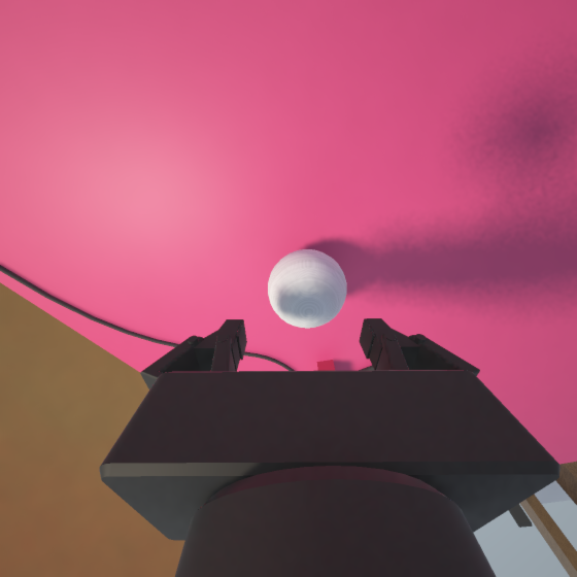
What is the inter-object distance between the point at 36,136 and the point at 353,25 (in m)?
0.235

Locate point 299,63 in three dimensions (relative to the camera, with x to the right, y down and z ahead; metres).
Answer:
(0.007, -0.144, 0.128)

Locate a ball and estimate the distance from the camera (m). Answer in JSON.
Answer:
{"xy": [307, 289], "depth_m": 0.139}

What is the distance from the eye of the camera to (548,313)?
0.718 ft

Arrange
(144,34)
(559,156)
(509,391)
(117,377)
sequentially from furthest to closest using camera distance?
1. (117,377)
2. (509,391)
3. (559,156)
4. (144,34)

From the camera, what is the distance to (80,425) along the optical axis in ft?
1.203

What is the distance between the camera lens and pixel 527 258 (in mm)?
188

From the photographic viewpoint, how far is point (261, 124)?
0.472 feet

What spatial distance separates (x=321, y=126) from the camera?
0.143 metres

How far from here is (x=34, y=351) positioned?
36.3cm

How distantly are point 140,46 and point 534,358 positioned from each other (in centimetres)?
48.7

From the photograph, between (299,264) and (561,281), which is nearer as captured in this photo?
(299,264)

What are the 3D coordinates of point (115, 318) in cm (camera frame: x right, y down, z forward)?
(-20.6, 3.6, 23.9)

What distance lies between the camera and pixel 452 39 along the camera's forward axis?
12.1 cm

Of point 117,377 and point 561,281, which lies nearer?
point 561,281

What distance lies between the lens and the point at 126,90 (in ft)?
0.448

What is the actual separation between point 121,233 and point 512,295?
0.395 m
